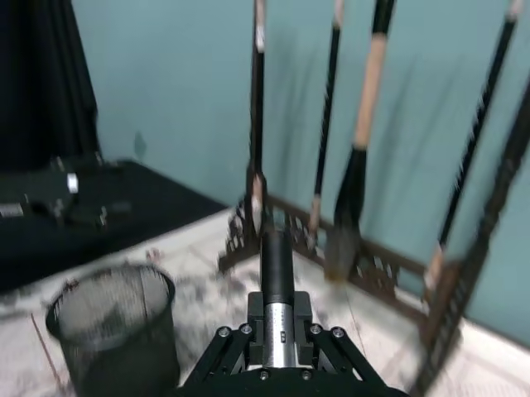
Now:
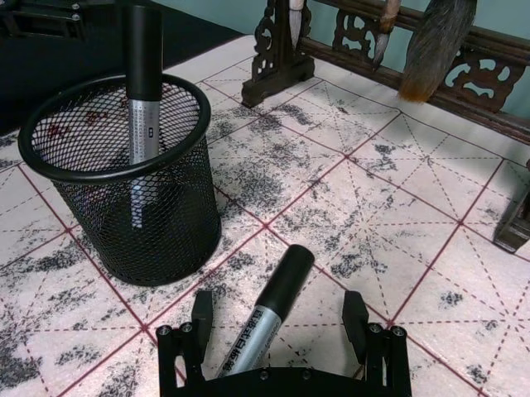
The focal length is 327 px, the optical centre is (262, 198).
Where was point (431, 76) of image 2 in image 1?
[340, 267]
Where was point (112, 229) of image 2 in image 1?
[93, 380]
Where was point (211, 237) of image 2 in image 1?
[170, 389]
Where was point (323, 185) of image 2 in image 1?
hidden
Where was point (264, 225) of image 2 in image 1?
hidden
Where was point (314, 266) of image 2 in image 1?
out of view
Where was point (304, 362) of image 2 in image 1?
out of view
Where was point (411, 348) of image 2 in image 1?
out of view
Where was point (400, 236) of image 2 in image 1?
hidden
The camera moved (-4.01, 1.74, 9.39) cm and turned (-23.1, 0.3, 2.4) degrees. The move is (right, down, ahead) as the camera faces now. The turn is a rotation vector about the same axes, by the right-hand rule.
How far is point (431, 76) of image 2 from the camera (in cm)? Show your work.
In image 1: (340, 267)
Lens distortion: small
With the camera's turn undone = (340, 267) rotated by (23.1, -0.3, -2.4) degrees = (338, 130)
Shift in x = 338 - 431 = -93 px
Pixels from centre = 338 - 262 = 76 px
Depth = (focal length · move right - pixels from centre · move ahead) / shift = (327 · (-4.01) - 76 · 9.39) / (-93) = (-1311.27 - 713.64) / (-93) = -2024.91 / (-93) = 21.8 cm
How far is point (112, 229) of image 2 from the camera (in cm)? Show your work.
In image 1: (93, 380)
Lens distortion: small
With the camera's turn undone = (93, 380) rotated by (23.1, -0.3, -2.4) degrees = (116, 238)
Shift in y = 238 - 229 = 9 px, too small to triangulate
Estimated depth ≈ 15.8 cm
